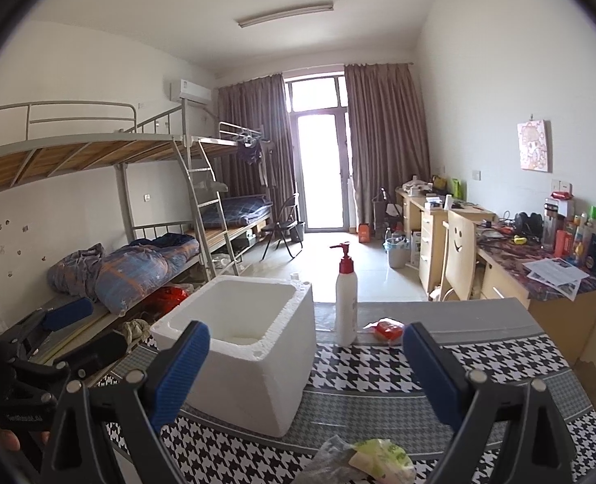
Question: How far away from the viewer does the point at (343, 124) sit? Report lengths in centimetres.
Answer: 360.8 centimetres

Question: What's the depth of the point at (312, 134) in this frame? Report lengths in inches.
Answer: 148.9 inches

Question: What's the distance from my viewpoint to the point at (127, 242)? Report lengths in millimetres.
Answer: 2282 millimetres

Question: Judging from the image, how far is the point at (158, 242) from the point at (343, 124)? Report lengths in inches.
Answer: 124.3 inches

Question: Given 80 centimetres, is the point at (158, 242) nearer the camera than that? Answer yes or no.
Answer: no

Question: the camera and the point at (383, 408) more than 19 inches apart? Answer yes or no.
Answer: no

